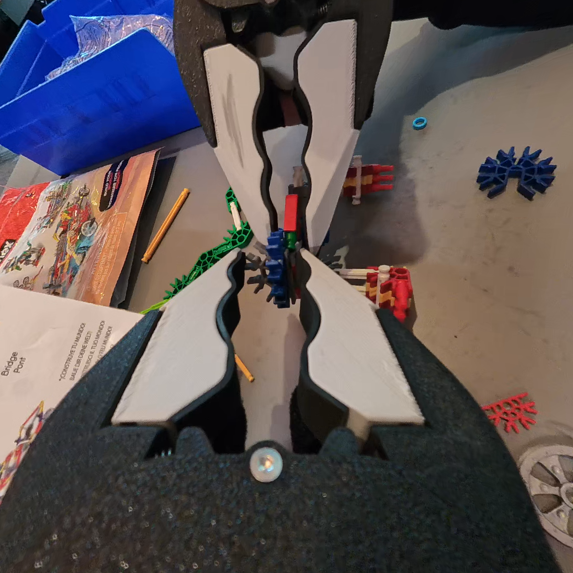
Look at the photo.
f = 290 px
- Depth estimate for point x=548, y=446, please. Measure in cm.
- approx. 13.7 centimeters
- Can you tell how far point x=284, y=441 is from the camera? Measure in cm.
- approx. 18.0 centimeters
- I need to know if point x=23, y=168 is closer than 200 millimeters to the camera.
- nope
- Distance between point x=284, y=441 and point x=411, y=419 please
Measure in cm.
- approx. 13.6 centimeters
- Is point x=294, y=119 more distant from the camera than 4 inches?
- yep
